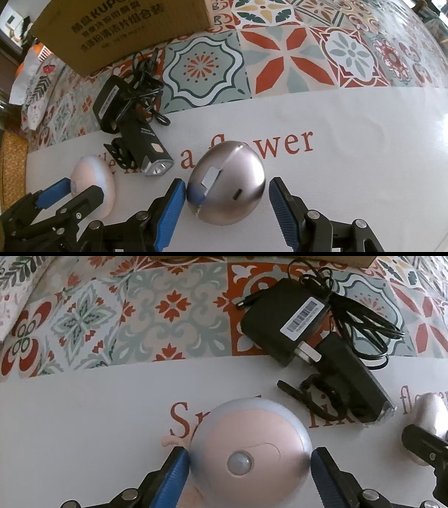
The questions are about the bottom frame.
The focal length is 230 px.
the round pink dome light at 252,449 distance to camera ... 11.1 centimetres.
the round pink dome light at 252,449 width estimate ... 6.5 centimetres.
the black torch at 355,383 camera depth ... 13.5 centimetres.
